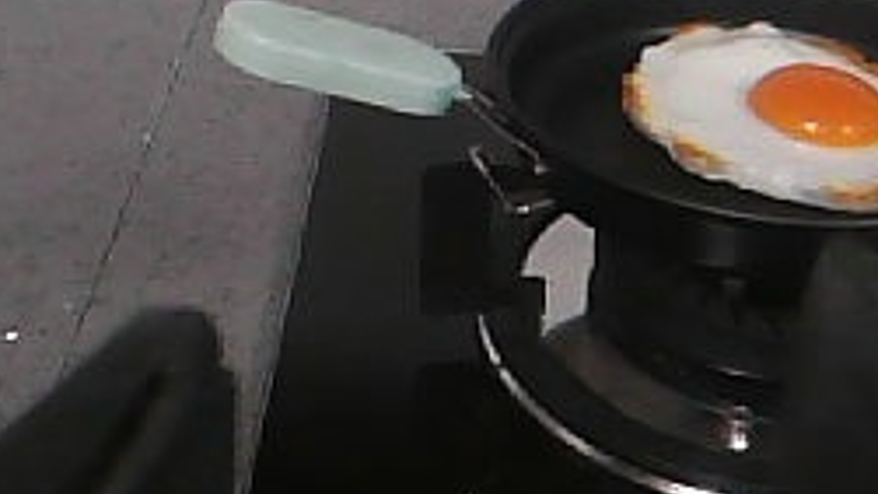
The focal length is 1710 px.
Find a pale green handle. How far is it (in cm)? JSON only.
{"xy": [285, 47], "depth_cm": 42.6}
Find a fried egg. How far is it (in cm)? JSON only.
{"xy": [767, 110], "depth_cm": 48.5}
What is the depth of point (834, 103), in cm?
48.7
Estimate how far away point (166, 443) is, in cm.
10.1
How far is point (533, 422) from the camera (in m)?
0.477
